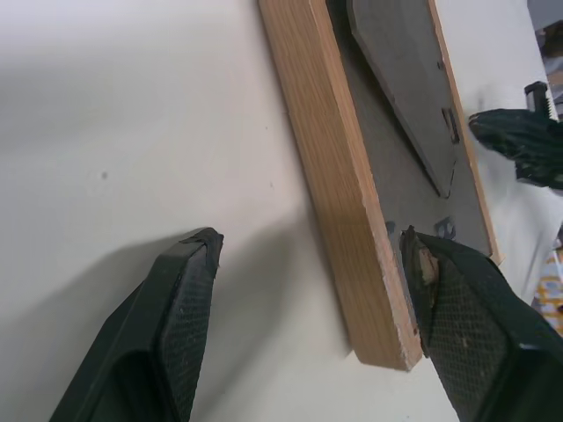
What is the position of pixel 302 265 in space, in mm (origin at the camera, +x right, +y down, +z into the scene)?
(8, 20, 132)

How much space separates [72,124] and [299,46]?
3.03 inches

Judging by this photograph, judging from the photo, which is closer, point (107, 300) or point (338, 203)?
point (107, 300)

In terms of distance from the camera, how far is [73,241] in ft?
0.266

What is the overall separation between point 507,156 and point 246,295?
231 mm

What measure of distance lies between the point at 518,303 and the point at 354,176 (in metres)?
0.065

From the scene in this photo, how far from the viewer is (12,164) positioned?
76mm

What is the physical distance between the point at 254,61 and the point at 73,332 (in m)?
0.106

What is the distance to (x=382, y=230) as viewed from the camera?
12.2 centimetres

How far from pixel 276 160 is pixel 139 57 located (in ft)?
0.184

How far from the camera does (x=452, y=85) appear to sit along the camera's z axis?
0.709 ft

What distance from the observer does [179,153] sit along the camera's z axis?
0.102 meters

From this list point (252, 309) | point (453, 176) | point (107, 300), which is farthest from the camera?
point (453, 176)

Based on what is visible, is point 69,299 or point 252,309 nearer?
point 69,299

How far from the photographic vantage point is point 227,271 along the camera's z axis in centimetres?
10.8

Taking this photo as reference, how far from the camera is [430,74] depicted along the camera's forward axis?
0.618 ft

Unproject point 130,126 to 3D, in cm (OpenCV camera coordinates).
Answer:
(-4.1, -2.4, 9.3)

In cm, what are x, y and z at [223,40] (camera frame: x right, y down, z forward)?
(-2.1, -6.1, 12.1)

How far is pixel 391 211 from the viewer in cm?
13.0

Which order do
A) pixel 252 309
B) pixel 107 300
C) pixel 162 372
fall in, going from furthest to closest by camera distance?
pixel 252 309
pixel 107 300
pixel 162 372

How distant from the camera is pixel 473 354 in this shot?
2.57 inches

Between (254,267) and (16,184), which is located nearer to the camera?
(16,184)

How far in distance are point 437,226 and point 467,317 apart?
102 millimetres
